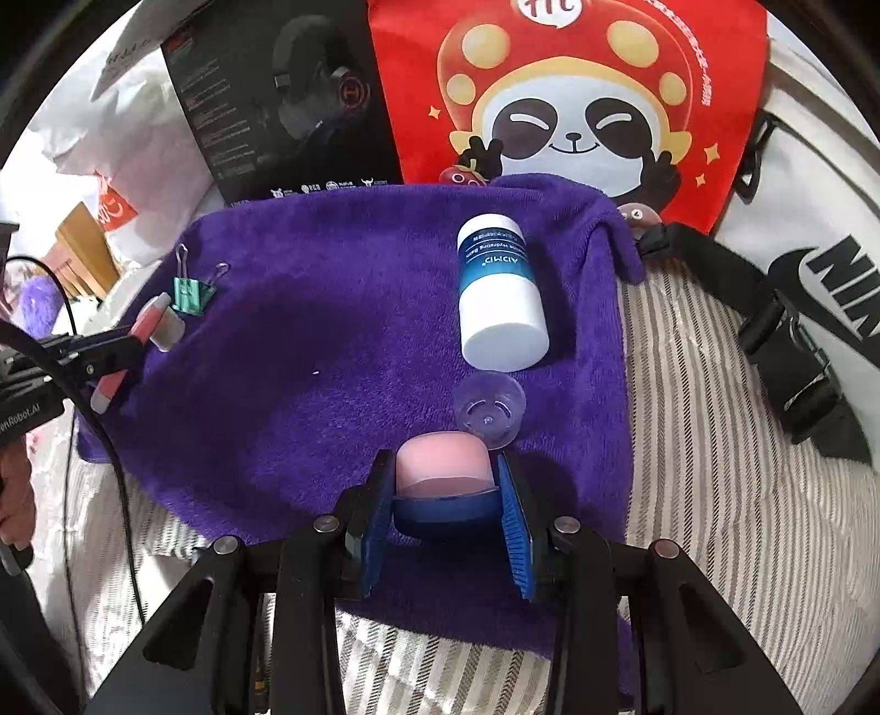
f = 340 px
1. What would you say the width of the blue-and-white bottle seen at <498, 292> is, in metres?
I'd estimate 0.034 metres.
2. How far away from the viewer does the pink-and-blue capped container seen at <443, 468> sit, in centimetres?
Around 10.9 centimetres.
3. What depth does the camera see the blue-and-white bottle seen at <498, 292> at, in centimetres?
It's about 12.9 centimetres away.
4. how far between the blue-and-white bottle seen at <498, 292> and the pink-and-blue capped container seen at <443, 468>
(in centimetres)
Roughly 7.0 centimetres.
